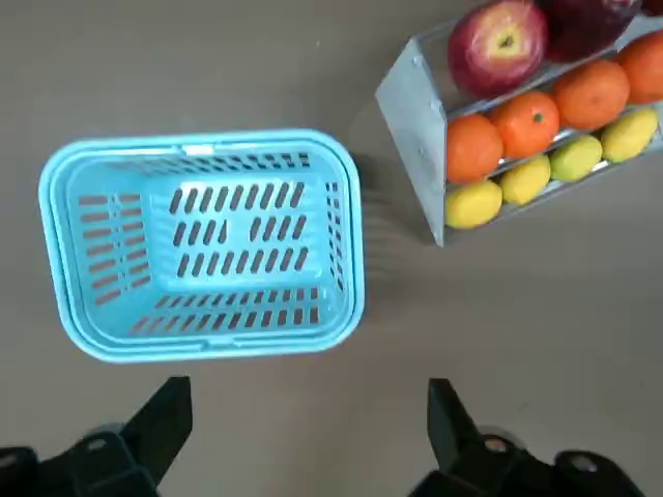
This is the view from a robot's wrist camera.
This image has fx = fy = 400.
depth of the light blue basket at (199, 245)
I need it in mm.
592mm or so.
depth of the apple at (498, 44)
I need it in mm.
321mm or so.
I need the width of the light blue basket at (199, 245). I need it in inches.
Probably around 12.6in.
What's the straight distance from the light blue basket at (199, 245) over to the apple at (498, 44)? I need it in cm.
Estimated: 45.5cm.
